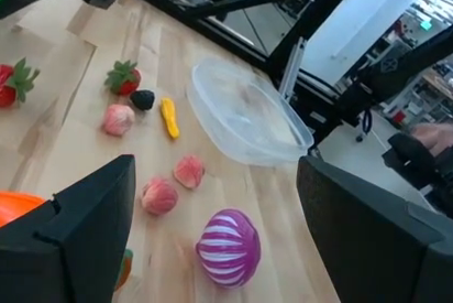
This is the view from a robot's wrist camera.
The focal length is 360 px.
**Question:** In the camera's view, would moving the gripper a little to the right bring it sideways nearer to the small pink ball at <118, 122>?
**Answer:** No

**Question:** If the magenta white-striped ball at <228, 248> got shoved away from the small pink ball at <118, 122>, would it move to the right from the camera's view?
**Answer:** Yes

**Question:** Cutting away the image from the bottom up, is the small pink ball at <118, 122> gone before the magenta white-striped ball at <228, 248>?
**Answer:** No

